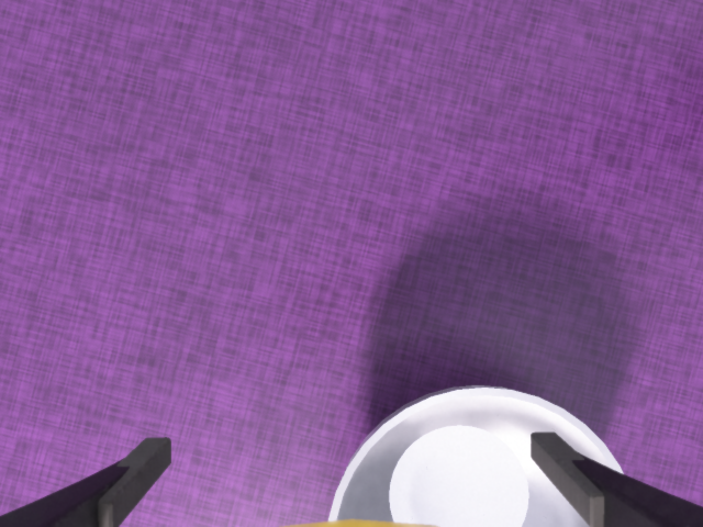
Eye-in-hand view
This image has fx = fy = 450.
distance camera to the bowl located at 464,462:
21 centimetres.
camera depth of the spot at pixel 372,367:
21 centimetres.
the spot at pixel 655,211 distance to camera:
21 centimetres.
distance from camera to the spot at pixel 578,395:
21 centimetres.
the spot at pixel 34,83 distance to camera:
21 centimetres.
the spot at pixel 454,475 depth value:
21 centimetres.
